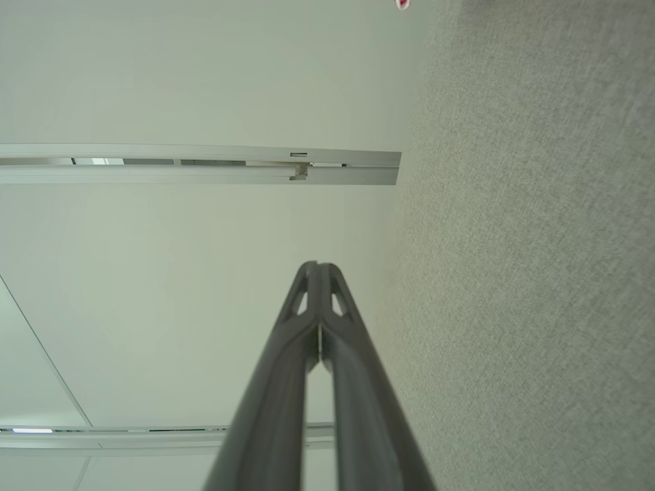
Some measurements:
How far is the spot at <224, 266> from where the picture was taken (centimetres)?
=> 77.9cm.
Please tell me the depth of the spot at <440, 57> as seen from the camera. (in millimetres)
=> 290mm.
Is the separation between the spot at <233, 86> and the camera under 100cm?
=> Yes.
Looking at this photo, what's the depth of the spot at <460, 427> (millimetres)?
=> 257mm.
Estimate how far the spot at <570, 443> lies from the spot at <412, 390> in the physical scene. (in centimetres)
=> 20.4cm.
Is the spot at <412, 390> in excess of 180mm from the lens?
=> Yes.
